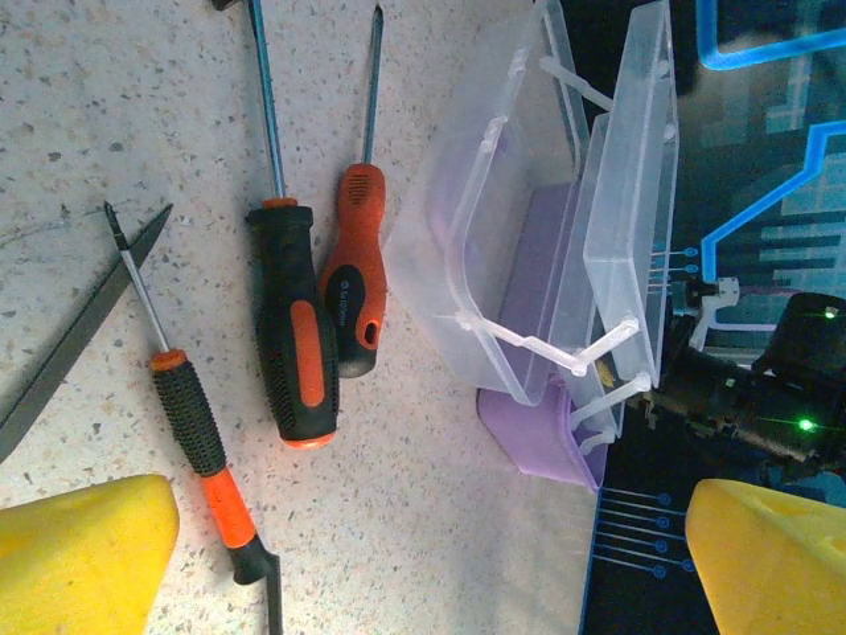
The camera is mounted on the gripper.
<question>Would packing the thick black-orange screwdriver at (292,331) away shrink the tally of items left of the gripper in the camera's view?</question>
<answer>yes</answer>
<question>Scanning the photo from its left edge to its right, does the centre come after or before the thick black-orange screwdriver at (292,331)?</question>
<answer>after</answer>
